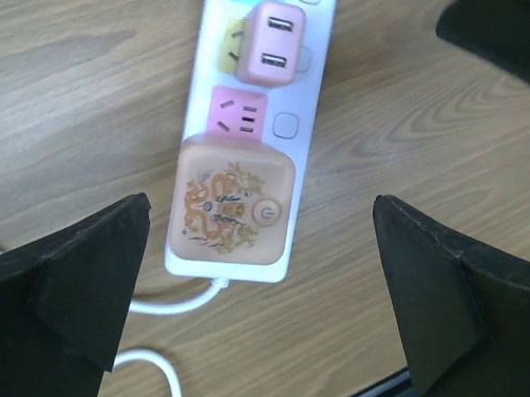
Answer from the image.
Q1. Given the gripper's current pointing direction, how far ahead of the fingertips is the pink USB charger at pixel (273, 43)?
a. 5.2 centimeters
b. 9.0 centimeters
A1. b.

